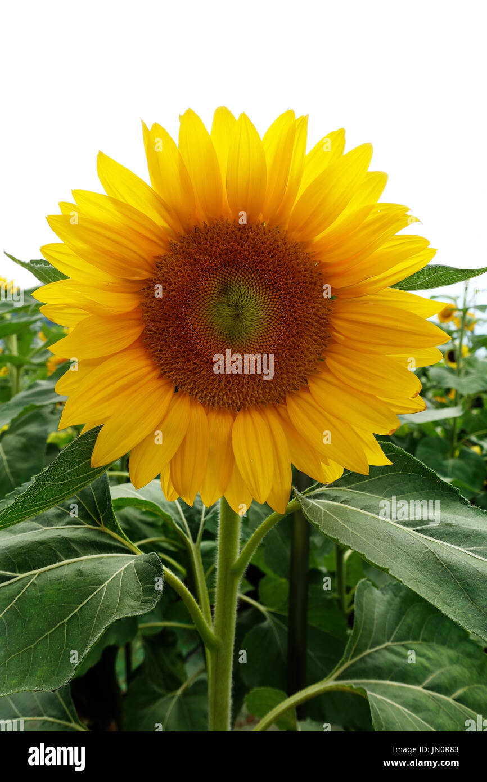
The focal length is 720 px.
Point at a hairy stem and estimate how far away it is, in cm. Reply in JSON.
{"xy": [224, 619], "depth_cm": 40.2}
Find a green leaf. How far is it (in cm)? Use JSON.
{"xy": [162, 505], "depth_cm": 49.0}
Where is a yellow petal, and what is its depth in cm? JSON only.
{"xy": [201, 165], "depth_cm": 34.1}
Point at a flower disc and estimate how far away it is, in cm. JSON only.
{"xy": [237, 314], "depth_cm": 40.0}
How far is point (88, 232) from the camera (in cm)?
34.0
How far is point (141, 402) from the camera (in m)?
0.370
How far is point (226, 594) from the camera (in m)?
0.400
